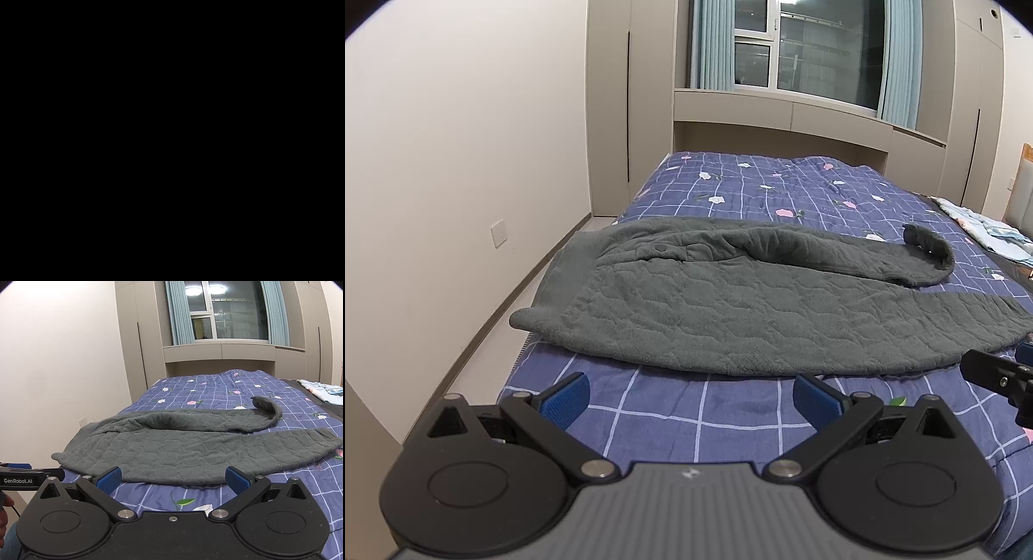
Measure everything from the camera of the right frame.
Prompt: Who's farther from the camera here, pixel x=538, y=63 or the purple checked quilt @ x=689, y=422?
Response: pixel x=538, y=63

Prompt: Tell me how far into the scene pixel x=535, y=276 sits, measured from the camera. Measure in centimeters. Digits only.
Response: 140.3

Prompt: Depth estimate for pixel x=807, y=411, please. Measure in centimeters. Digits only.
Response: 11.9

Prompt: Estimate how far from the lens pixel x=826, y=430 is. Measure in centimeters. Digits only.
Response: 7.2

